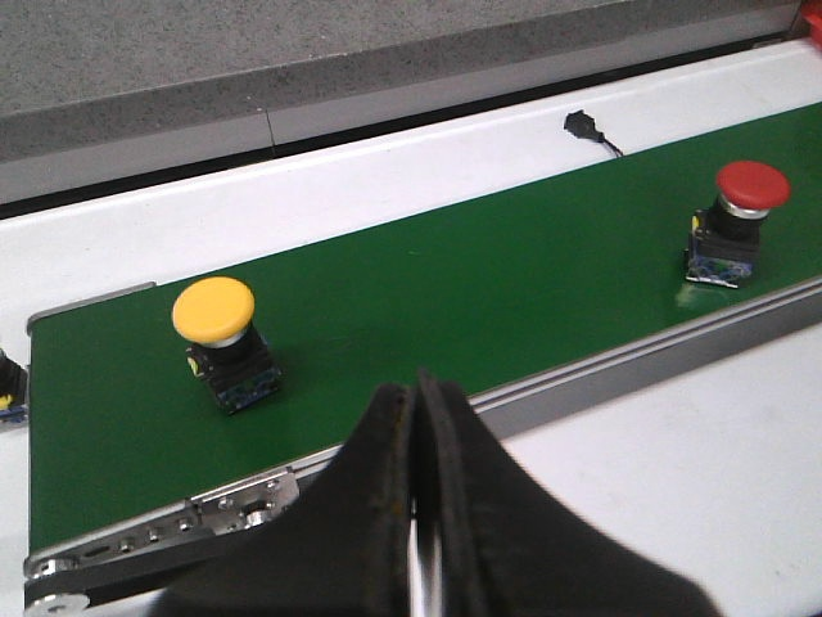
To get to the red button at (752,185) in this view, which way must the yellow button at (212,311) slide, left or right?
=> right
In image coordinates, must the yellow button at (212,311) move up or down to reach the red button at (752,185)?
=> up
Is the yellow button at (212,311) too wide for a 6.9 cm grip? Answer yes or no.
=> no
